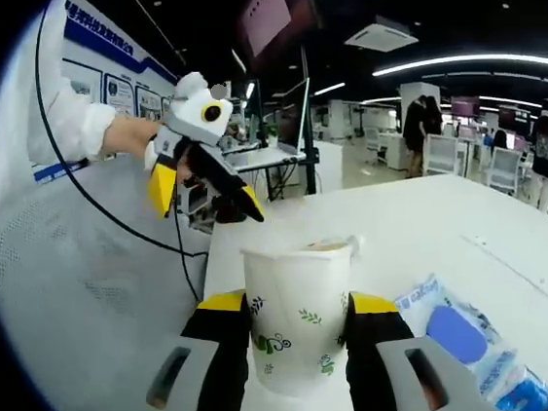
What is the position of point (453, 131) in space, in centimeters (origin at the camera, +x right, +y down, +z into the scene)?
(289.5, -122.5, 225.6)

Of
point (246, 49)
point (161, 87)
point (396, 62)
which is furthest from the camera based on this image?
point (396, 62)

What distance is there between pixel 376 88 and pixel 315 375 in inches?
242.76

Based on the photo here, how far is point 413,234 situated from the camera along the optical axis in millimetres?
398

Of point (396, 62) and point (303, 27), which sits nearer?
point (303, 27)

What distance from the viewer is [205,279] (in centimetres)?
36.2

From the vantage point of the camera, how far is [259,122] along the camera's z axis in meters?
1.551

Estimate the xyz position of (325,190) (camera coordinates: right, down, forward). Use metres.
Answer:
(0.571, -0.168, 2.233)

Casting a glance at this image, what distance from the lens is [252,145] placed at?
5.268 feet

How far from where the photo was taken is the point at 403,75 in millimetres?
3931

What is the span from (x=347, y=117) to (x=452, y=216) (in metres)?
5.378

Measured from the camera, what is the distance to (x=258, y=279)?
81 millimetres

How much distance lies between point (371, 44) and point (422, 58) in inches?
61.14

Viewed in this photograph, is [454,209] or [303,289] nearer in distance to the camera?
[303,289]

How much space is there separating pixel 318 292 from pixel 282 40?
2.395 feet

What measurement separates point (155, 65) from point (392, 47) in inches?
158.86

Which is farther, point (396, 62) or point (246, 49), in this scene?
point (396, 62)

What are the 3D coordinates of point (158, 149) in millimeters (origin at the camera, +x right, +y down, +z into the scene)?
(-115, -54, 175)

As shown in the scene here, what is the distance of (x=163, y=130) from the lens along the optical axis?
0.651 ft

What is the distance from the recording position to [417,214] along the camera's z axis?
1.568 ft

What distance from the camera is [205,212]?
208.4 cm

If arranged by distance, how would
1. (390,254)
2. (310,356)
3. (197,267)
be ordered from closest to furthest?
(310,356) → (390,254) → (197,267)

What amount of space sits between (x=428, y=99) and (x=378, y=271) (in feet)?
11.032
